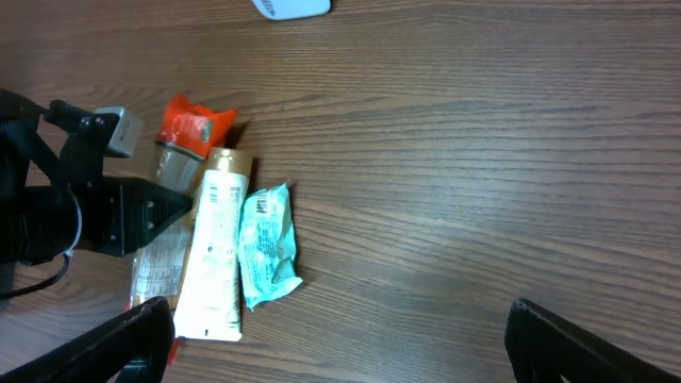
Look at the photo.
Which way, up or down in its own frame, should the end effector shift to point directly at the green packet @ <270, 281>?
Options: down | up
down
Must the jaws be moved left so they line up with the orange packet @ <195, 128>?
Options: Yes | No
Yes
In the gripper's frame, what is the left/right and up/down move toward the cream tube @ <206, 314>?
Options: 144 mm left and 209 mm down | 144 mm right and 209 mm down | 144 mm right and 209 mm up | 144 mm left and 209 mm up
144 mm left and 209 mm down
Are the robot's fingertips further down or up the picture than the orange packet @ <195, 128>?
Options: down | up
down
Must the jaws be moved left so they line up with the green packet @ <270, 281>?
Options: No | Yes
Yes
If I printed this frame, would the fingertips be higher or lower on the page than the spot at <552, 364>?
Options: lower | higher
higher
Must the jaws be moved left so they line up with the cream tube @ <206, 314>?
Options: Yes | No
Yes
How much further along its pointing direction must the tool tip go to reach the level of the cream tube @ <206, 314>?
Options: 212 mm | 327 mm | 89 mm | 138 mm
212 mm
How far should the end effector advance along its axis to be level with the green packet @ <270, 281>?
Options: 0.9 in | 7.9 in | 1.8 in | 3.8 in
7.9 in
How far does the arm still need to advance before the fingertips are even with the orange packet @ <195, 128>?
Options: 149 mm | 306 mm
306 mm
